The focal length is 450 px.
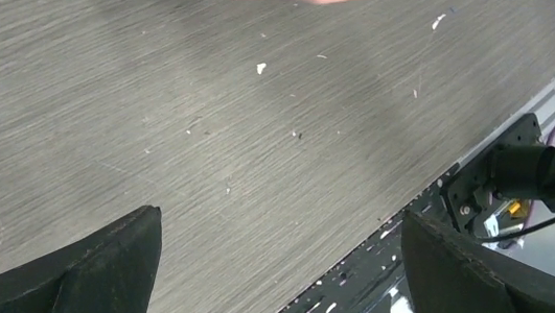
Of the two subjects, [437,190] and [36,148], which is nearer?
[36,148]

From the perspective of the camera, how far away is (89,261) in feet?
0.31

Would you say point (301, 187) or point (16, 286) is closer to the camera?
point (16, 286)

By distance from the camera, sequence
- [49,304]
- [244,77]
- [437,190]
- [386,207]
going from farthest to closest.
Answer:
[437,190]
[386,207]
[244,77]
[49,304]

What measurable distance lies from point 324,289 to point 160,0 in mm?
280

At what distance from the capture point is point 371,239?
0.44 meters

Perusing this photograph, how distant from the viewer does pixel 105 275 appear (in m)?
0.10

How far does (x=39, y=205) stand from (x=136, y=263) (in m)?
0.20

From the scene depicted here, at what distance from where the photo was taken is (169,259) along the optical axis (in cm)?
33.6

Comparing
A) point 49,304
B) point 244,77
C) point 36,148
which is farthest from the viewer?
point 244,77

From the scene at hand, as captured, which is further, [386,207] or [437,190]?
[437,190]

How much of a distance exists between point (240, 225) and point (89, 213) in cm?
11.6

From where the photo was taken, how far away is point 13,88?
283 mm

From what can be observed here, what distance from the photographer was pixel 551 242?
61.1cm

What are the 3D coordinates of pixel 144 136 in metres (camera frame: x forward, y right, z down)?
(0.326, -0.095, -0.014)

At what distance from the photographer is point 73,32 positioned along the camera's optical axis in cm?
30.1

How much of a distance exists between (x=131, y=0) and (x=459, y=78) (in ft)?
1.19

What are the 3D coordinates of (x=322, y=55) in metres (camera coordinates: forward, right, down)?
(0.407, 0.041, -0.091)

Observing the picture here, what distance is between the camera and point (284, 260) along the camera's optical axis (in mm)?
388

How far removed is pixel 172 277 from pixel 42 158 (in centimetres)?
12.4

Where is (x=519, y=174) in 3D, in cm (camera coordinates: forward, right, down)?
(49.2, 26.9, 2.0)

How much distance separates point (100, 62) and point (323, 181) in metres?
0.21

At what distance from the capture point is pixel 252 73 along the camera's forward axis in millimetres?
371
